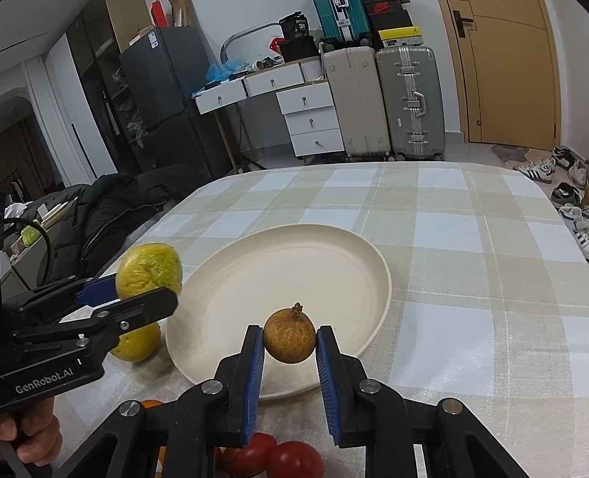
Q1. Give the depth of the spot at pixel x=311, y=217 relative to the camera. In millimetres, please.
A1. Approximately 371 millimetres.

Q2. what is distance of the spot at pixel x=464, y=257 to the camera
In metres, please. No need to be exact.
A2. It's 0.23 metres away.

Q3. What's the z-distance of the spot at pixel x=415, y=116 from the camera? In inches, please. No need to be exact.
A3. Its depth is about 58 inches.

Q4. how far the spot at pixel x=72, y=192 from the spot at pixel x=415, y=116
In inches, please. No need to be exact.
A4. I get 90 inches.

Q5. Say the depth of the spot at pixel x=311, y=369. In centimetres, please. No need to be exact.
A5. 18 centimetres, roughly.

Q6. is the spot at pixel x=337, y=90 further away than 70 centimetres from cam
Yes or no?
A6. Yes.

